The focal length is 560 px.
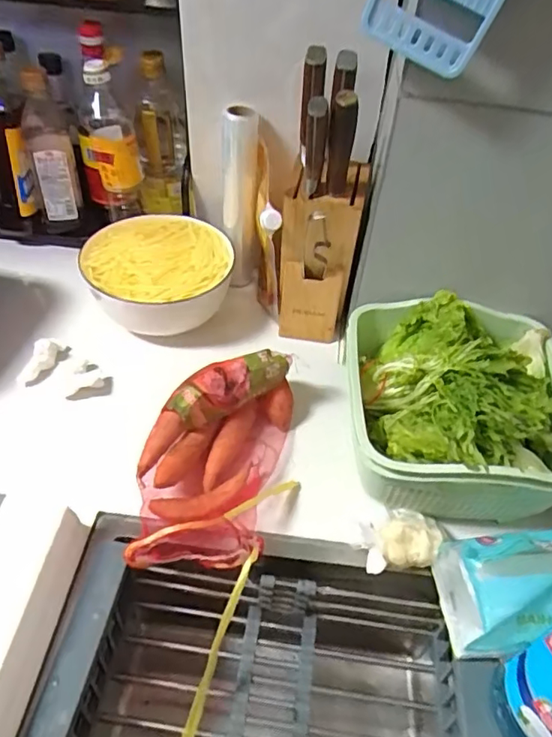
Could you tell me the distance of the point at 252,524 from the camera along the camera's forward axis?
0.58m

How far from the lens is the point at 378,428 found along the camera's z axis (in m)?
0.57

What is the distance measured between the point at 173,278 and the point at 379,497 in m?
0.38

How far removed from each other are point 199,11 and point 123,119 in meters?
0.24

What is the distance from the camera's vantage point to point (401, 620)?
58.3cm

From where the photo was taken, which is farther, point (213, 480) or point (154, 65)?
point (154, 65)

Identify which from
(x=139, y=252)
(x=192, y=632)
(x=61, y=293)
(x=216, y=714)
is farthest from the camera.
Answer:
(x=61, y=293)

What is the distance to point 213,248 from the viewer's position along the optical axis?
76.6cm

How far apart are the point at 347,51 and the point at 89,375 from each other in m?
0.46

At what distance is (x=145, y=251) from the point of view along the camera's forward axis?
75.3 cm

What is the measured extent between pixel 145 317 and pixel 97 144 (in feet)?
0.87

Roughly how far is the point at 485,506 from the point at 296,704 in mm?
265

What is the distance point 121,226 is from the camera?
0.77 m

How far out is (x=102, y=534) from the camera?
566 millimetres

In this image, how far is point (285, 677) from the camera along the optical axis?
55.6cm

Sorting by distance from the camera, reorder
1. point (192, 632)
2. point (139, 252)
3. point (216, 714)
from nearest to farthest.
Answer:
point (216, 714), point (192, 632), point (139, 252)

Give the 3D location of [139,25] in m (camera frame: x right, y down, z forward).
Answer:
(-0.173, -0.434, 0.713)

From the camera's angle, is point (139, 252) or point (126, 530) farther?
point (139, 252)

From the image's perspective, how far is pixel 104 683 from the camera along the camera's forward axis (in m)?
0.55

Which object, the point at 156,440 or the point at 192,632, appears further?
the point at 192,632

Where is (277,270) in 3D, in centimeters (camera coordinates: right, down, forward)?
(0.1, -12.9, 74.2)

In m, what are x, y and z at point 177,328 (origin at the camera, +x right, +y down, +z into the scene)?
(-0.129, -0.052, 0.737)

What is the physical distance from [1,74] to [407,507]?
78.1 centimetres
